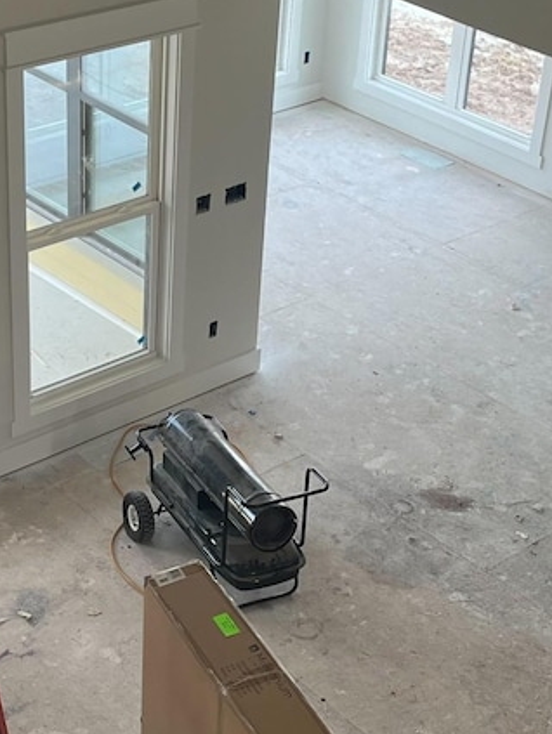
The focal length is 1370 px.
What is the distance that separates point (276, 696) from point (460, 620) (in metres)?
2.06

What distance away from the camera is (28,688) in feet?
17.3

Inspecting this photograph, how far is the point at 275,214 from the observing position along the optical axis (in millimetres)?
9294

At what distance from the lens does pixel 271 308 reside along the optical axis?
8.16 meters

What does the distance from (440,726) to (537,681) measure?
1.66 feet

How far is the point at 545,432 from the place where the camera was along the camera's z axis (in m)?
7.17

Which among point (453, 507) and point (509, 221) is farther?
point (509, 221)

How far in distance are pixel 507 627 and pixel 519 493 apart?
3.26 ft

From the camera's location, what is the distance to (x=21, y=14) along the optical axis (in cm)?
554

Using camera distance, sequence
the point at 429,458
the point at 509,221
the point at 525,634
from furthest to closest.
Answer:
the point at 509,221 > the point at 429,458 > the point at 525,634

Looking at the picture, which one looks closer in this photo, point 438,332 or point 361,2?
point 438,332

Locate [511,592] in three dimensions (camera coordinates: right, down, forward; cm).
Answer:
(102, 98, 603)

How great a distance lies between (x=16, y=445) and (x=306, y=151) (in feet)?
14.9

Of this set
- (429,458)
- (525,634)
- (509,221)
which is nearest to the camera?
(525,634)

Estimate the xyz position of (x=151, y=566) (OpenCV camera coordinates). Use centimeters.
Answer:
(-54, 87, 598)

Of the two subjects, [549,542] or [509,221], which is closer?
[549,542]

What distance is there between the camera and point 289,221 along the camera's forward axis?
9236 millimetres

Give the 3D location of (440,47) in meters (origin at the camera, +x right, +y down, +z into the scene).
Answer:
(1.25, -2.43, 10.52)

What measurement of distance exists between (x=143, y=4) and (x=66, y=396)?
1904mm

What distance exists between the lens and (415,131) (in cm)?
1063

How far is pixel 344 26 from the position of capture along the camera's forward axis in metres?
10.8

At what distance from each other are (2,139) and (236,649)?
2.61 metres

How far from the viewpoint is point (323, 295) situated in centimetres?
834
